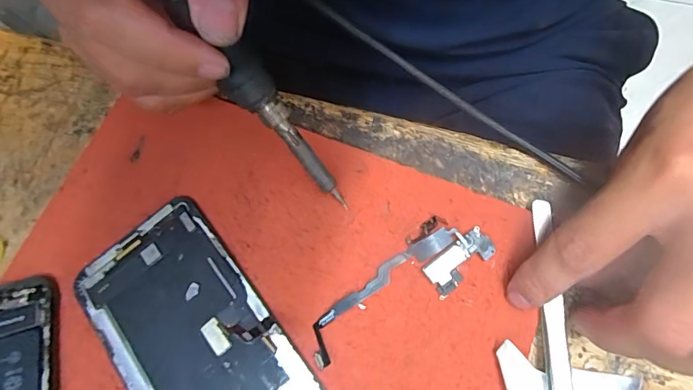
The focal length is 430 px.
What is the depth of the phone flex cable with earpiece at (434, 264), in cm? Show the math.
Edges: (318, 367), (478, 227)
Real span ≈ 10.1 cm
Span in pixels = √((478 - 318)² + (367 - 227)²) = 213 px
Distance = focal length · real span / span in pixels = 430 · 10.1 / 213 = 20.4 cm
